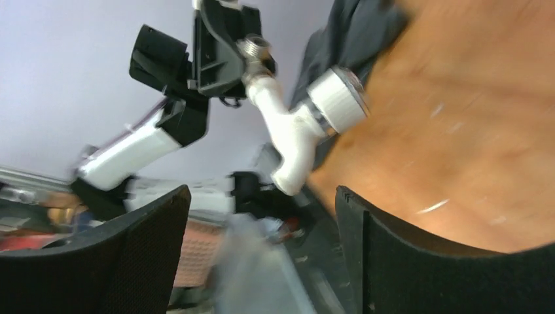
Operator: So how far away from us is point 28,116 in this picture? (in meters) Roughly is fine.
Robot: 0.69
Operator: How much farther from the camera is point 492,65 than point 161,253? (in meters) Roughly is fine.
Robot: 0.22
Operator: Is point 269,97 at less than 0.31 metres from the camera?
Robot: Yep.
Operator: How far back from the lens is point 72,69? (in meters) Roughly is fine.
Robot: 0.67
